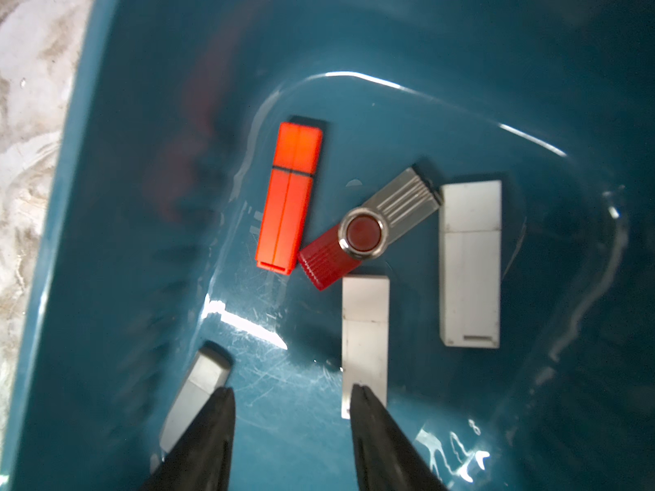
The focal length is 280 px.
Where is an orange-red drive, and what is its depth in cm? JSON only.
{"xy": [288, 199], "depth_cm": 10.8}
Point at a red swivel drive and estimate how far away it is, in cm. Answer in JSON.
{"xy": [366, 230], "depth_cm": 10.1}
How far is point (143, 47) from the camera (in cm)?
6.3
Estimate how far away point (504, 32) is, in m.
0.07
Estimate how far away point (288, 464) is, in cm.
13.1
